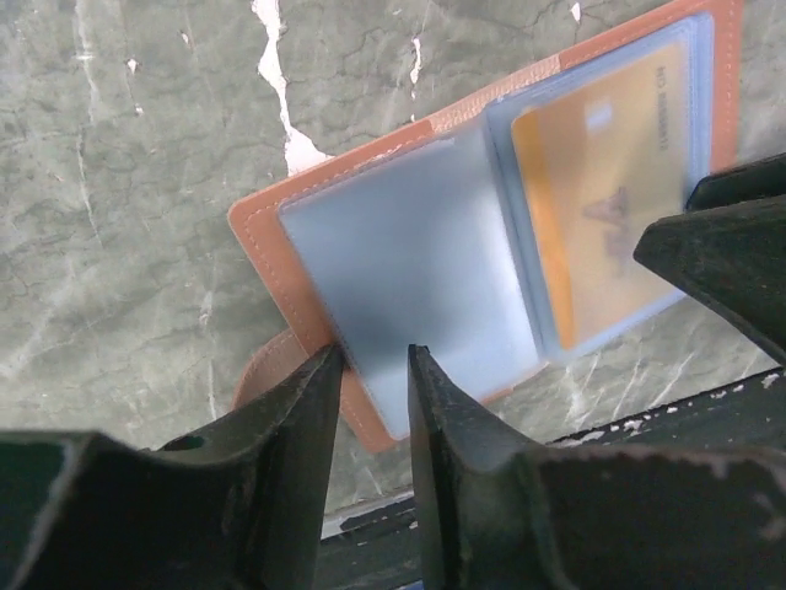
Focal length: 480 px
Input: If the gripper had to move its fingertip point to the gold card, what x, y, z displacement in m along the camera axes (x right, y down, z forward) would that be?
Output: (0.062, -0.062, -0.006)
